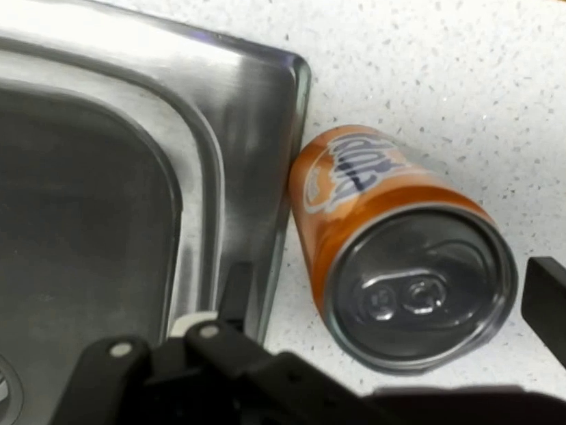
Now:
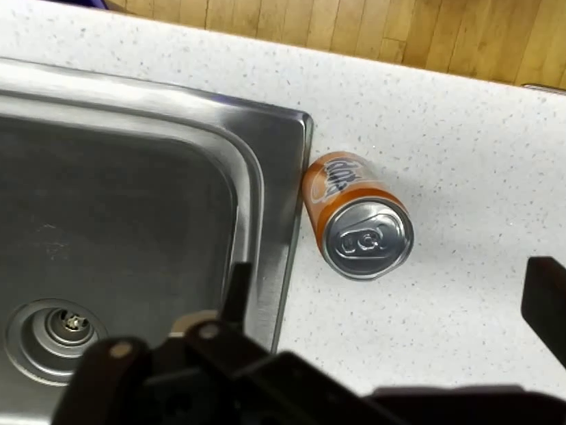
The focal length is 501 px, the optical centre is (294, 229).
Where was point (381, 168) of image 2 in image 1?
[420, 155]
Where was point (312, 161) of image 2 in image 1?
[306, 140]
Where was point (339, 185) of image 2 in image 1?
[359, 180]
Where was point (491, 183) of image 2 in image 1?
out of view
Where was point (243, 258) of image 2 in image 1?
[192, 295]
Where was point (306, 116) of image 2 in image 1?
[299, 61]
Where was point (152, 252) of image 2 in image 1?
[79, 272]
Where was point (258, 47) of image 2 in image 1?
out of view
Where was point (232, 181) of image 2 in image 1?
[174, 170]
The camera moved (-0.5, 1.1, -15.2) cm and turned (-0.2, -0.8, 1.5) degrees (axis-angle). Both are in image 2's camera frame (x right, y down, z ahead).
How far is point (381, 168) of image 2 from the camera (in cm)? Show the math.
Match in image 1: (420, 155)
Lens distortion: small
Corrected for the turn = (420, 155) rotated by (0.2, 0.8, -1.5) degrees = (426, 150)
Parallax in x = 426 − 381 = 45 px
Pixels from centre = 426 − 294 = 132 px
Depth = (focal length × move right − pixels from centre × move ahead) / parallax = (501 × (-0.5) − 132 × (-15.2)) / 45 = (-250.5 − (-2006.4)) / 45 = 1755.9 / 45 = 39.0 cm
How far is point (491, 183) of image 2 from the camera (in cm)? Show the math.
Match in image 1: out of view, so can't triangulate
Estimated depth ≈ 39.4 cm
